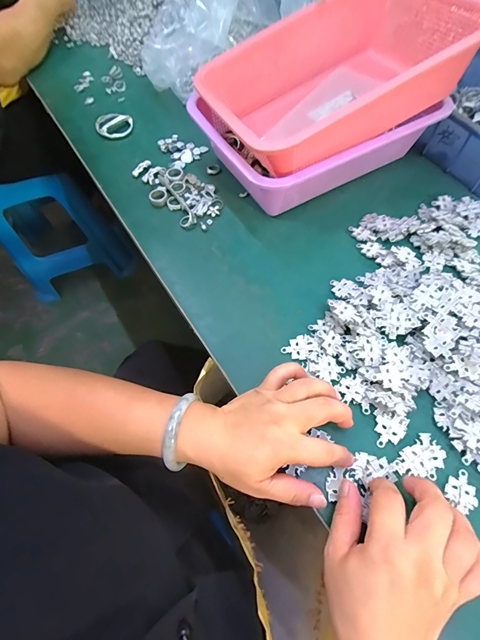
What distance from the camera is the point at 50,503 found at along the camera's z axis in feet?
0.67

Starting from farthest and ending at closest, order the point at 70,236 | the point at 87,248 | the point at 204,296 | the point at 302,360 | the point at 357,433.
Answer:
the point at 70,236, the point at 87,248, the point at 204,296, the point at 302,360, the point at 357,433

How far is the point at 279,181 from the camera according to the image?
35.7cm

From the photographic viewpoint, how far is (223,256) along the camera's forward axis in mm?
405

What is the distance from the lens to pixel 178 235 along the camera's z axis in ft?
1.41

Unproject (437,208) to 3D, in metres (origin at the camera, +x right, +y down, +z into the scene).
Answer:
(0.265, -0.150, 0.427)

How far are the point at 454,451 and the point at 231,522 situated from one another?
25.2 cm

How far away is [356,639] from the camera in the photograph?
7.99 inches

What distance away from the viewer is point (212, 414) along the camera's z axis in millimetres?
288

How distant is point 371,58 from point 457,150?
0.19 m

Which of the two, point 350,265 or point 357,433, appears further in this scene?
point 350,265

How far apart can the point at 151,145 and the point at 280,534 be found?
0.76 meters

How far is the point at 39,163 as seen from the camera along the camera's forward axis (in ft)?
2.75

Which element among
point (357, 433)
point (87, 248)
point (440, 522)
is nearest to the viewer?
point (440, 522)

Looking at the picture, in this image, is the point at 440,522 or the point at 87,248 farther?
the point at 87,248

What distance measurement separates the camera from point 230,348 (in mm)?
350

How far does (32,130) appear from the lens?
762 millimetres

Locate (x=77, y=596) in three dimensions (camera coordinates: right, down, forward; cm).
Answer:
(-8.4, 14.3, 16.5)

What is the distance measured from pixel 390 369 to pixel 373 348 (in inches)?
1.02

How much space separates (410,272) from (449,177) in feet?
0.65

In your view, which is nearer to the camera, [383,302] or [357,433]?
[357,433]

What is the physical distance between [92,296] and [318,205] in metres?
1.03

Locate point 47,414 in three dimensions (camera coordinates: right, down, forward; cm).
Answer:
(-15.9, 7.8, 26.3)
